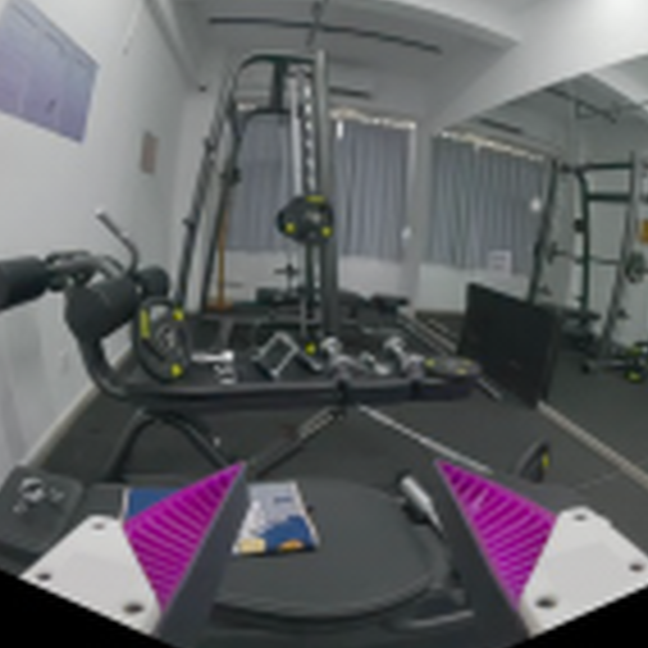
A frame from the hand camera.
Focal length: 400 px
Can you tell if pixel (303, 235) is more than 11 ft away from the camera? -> no
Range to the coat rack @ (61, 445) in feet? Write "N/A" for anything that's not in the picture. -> N/A
